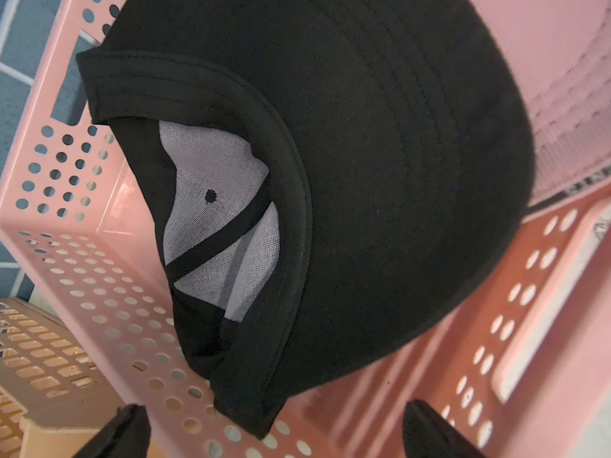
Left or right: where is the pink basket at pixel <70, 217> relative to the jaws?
Left
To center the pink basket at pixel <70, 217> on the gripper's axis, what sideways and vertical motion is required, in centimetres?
Left 18.3 centimetres / down 2.0 centimetres
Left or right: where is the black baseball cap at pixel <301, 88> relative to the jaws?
Right
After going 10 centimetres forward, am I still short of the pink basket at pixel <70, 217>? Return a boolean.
True
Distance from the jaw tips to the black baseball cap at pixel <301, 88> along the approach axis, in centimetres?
6.9 centimetres
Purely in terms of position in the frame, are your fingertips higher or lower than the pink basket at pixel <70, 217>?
Lower
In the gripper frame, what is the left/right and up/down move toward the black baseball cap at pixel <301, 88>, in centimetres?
Right 1.0 centimetres / up 8.3 centimetres
